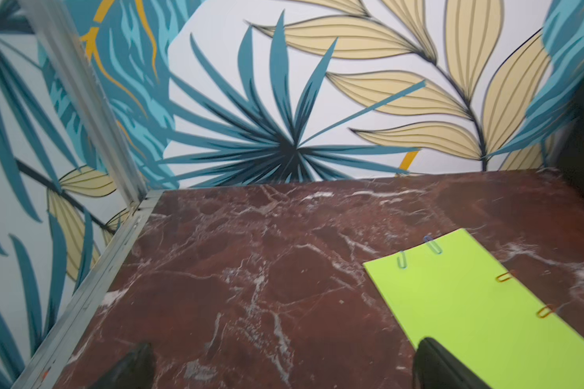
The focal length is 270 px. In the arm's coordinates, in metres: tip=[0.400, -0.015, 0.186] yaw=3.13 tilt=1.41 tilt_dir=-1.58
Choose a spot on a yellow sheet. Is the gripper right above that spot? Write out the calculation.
Yellow sheet: at (526, 354)
Where the gripper would land: below the image
Gap right in the image ~ 0.222 m
Gap up in the image ~ 0.073 m
Image right, in the arm's axes = (cos(yaw), sin(yaw)) = (cos(3.13), sin(3.13)) = (-1.000, 0.012)
Image up, in the arm's axes = (-sin(yaw), cos(yaw)) = (-0.012, -1.000)
Move = gap right * image right + gap up * image up = 0.222 * (-1.000, 0.012) + 0.073 * (-0.012, -1.000) = (-0.223, -0.070) m
Goal = tip + move = (0.400, -0.015) + (-0.223, -0.070) = (0.177, -0.085) m
Distance to move = sqrt((-0.223)**2 + (-0.070)**2) = 0.234 m
Lined up (within 0.02 m)? 0.234 >= 0.02, so no
